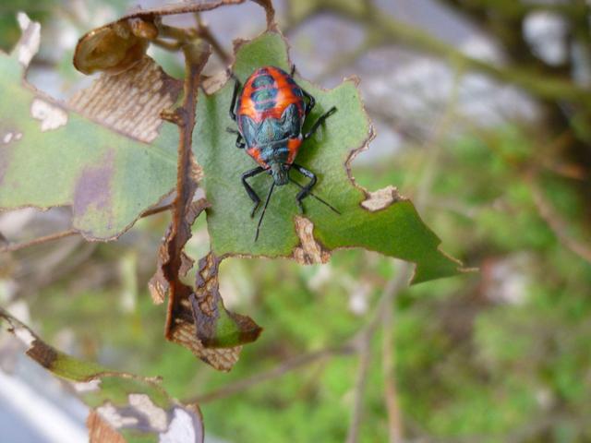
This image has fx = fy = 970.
The camera is separated from the brown branch at pixel (x=182, y=180) by 8.7 centimetres.
The camera is separated from the twig at pixel (x=271, y=373) by 12.3 centimetres.
The camera is separated from the green leaf at pixel (x=316, y=158) by 9.4 centimetres.
